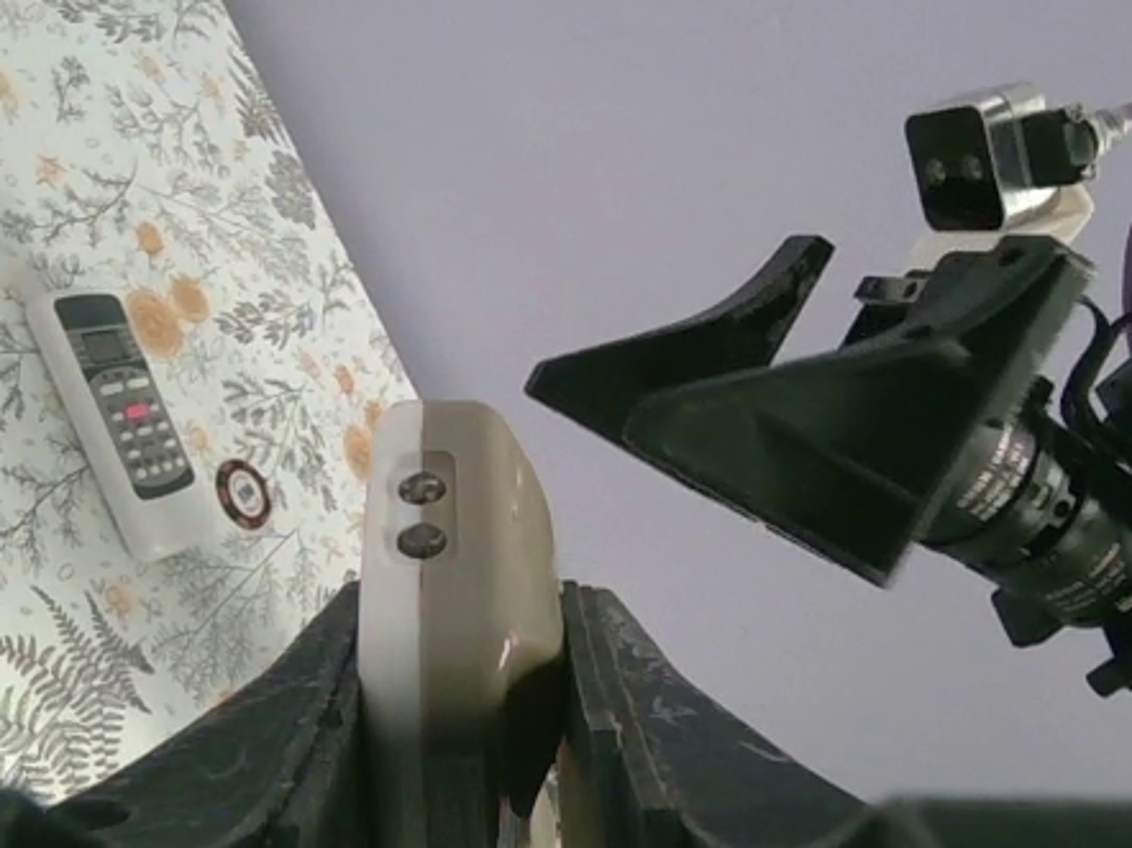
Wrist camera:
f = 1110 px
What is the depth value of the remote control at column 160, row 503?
52.5 centimetres
